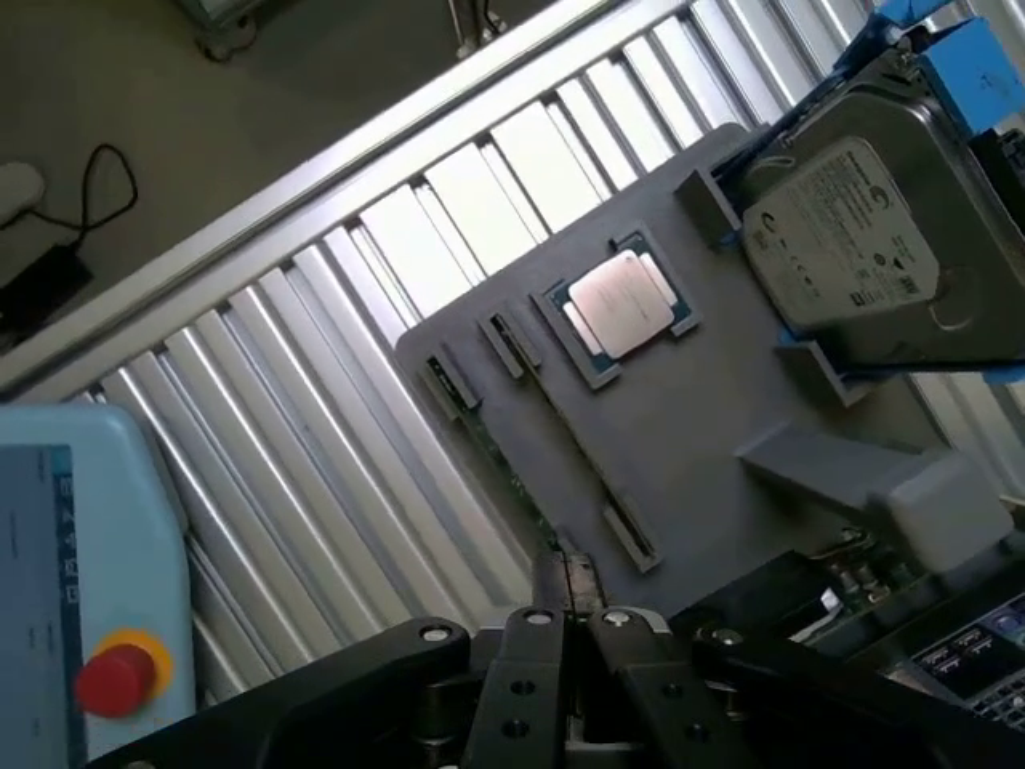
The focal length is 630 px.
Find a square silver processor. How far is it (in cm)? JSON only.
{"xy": [620, 303], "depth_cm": 30.2}
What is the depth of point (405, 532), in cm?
33.1
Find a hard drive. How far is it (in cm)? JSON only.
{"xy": [884, 244], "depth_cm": 21.0}
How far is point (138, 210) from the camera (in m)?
1.19
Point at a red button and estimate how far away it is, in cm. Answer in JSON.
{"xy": [116, 680], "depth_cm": 27.7}
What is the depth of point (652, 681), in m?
0.09
